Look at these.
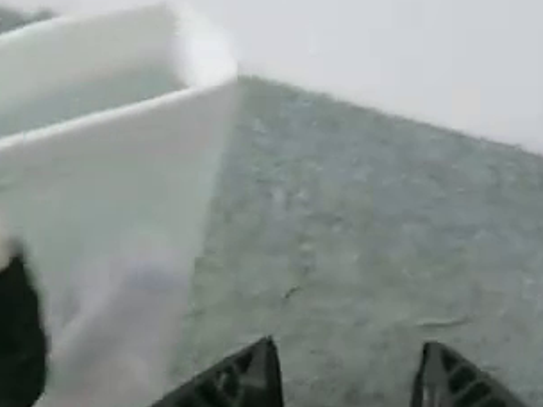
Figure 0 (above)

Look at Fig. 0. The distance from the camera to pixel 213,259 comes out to 17 inches.
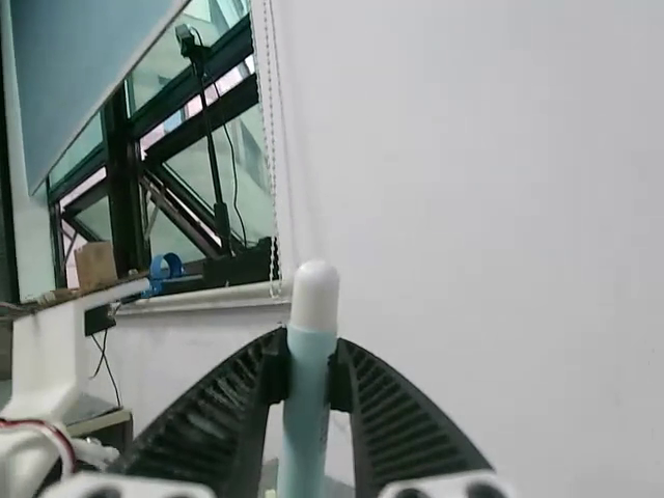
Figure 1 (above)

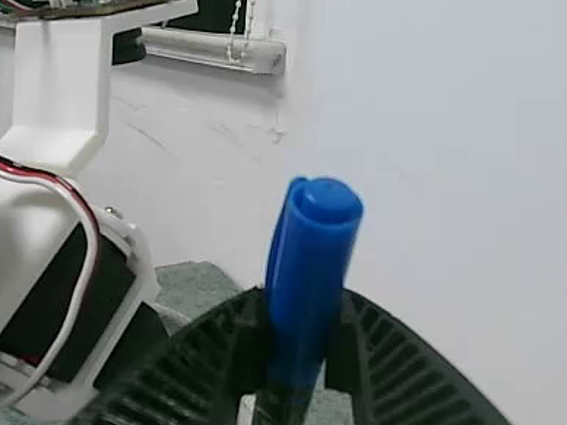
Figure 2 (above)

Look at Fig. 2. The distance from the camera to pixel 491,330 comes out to 21 inches.
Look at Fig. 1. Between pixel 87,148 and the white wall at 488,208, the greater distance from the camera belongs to pixel 87,148.
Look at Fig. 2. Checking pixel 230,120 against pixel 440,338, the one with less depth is pixel 440,338.
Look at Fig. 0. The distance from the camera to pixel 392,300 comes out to 16 inches.
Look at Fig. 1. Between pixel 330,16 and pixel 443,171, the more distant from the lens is pixel 330,16.
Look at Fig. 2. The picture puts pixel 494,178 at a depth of 20 inches.
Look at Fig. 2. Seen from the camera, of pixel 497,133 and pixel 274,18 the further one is pixel 274,18.
